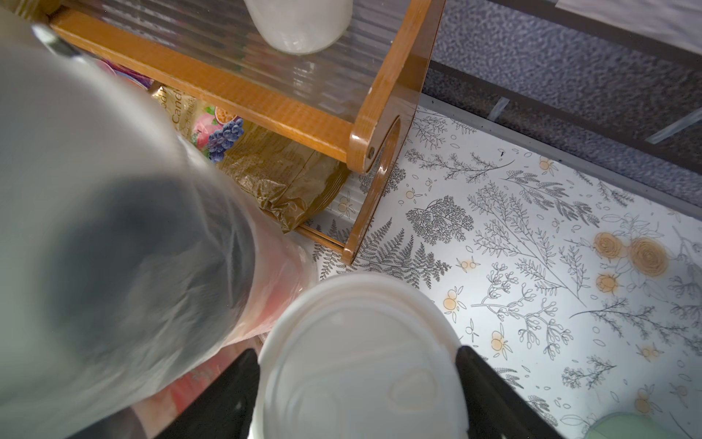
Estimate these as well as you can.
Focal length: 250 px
A string stretched from the surface at (x=467, y=94) to the surface at (x=111, y=131) would measure 36 centimetres.
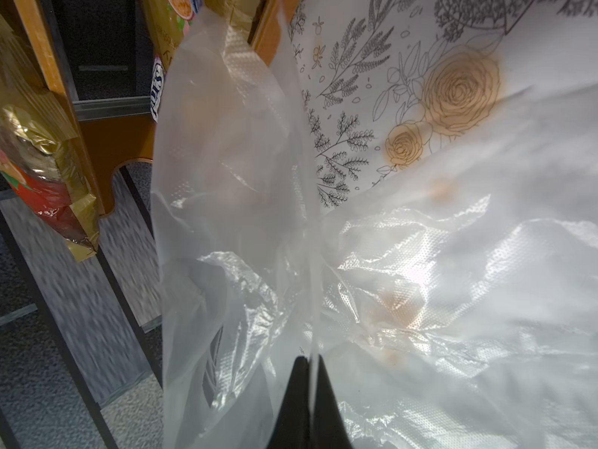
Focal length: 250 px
A string stretched from the surface at (x=133, y=239) to the surface at (x=441, y=36) would measure 55 centimetres.
